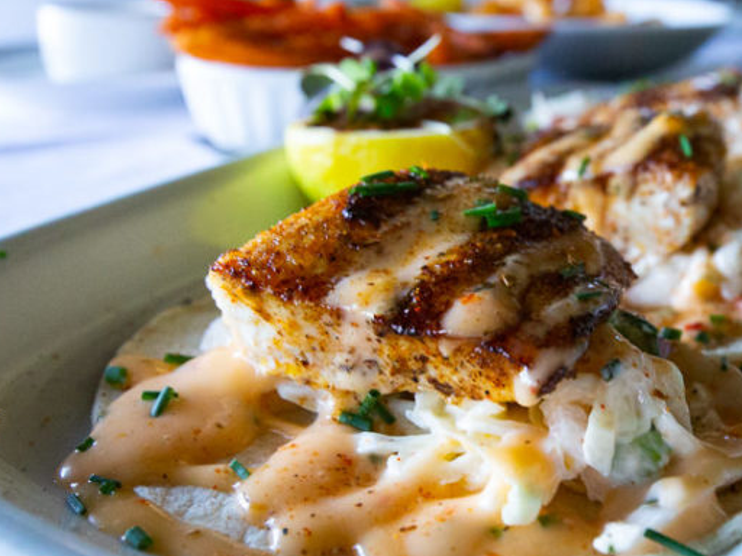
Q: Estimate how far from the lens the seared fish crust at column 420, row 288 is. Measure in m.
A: That's 0.218 meters.
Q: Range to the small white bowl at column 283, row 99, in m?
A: Roughly 0.389 meters from the viewpoint.
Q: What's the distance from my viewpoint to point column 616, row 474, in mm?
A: That's 206 millimeters.
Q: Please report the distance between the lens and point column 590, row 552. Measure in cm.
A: Looks like 19.4 centimeters.
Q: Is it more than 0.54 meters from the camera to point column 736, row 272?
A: No.
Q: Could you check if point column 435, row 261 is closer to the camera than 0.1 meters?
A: No.
